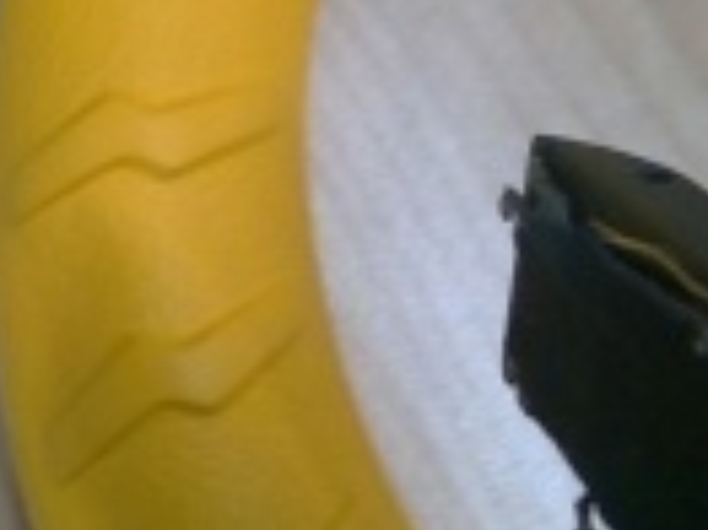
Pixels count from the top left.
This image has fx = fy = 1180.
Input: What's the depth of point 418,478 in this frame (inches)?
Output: 6.6
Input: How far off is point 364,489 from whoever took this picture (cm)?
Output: 13.2
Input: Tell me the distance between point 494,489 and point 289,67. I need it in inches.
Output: 2.6
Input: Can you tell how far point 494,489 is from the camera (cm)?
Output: 17.0
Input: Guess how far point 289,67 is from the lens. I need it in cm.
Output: 13.9
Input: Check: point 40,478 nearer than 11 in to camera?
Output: Yes
